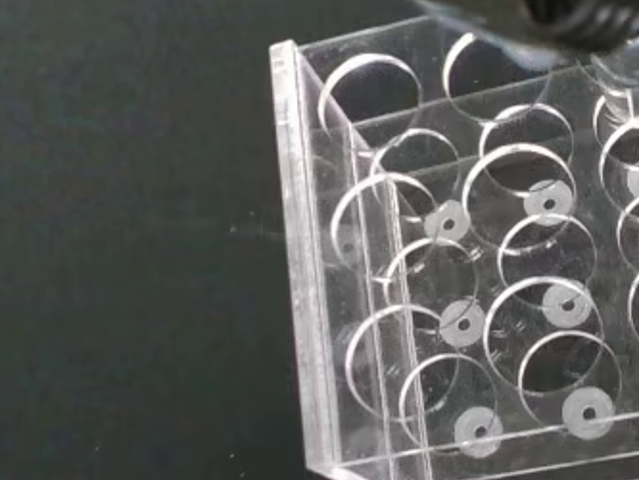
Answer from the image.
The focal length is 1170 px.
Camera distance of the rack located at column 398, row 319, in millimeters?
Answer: roughly 248 millimeters
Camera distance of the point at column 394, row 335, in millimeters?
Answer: roughly 241 millimeters
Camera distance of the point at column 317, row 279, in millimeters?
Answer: roughly 197 millimeters
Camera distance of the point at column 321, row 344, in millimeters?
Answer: roughly 193 millimeters
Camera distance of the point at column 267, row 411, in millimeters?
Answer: roughly 273 millimeters
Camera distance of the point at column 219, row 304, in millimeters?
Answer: roughly 286 millimeters
